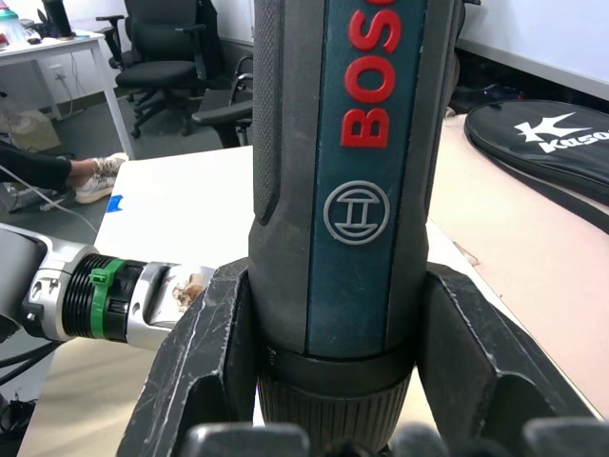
Q1. Which is closer to where the photo was taken from, the spot at (103, 374) or the spot at (503, 333)?
A: the spot at (503, 333) B: the spot at (103, 374)
A1. A

Q2. Which is closer to where the photo was taken from, the spot at (500, 124) or the spot at (410, 236)?
A: the spot at (410, 236) B: the spot at (500, 124)
A2. A

Q3. What's the distance to the spot at (244, 327) from the camera position?
A: 7 cm B: 4 cm
A3. A

Q4. Distance of the spot at (388, 383) from the lens?
A: 8 cm B: 17 cm
A4. A

Q5. From the camera, how far is the spot at (432, 106)?
A: 22 cm B: 12 cm C: 41 cm D: 6 cm
A5. D

Q6. How far is the spot at (244, 327) to the spot at (103, 374)?
A: 28 cm B: 15 cm
A6. A

Q7. How far are the spot at (503, 333) and the spot at (500, 124) from each other?
A: 41 cm B: 149 cm C: 97 cm D: 63 cm
A7. D

